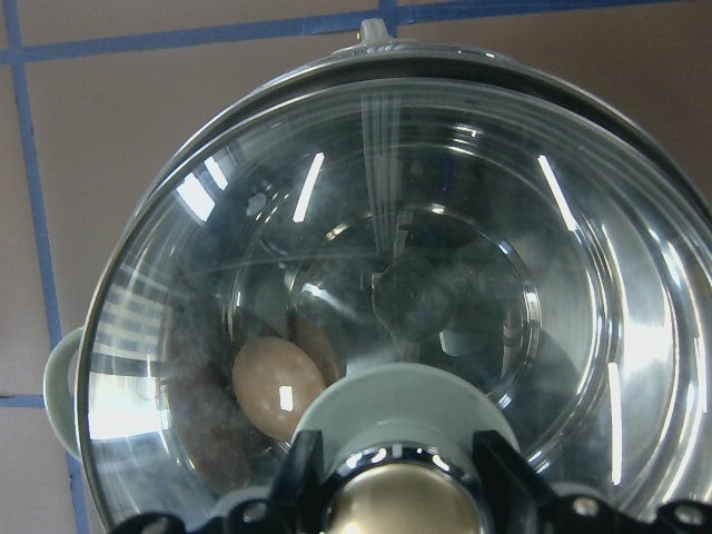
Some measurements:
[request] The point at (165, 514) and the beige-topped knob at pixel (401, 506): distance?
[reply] About 0.053 meters, straight-line.
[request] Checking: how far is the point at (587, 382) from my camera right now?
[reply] Maybe 0.259 meters.
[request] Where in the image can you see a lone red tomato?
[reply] There isn't a lone red tomato in this view.
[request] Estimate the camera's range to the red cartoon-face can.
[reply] No red cartoon-face can in view, so I can't say.
